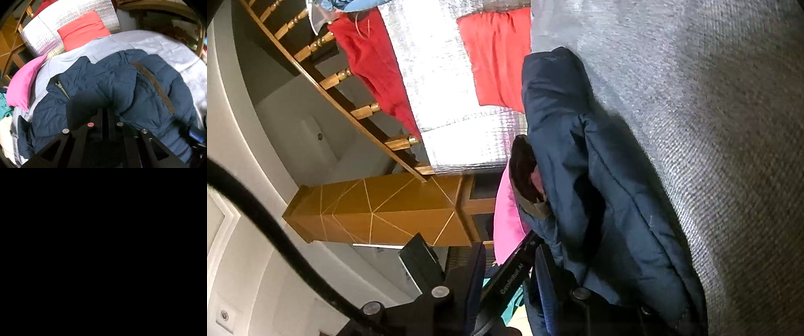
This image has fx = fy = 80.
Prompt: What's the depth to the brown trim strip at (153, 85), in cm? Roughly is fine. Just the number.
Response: 11

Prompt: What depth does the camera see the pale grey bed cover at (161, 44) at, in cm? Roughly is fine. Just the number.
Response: 24

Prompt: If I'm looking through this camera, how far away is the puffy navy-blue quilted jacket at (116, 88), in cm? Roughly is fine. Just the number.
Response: 14

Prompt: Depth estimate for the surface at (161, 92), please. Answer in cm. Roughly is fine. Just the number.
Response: 10

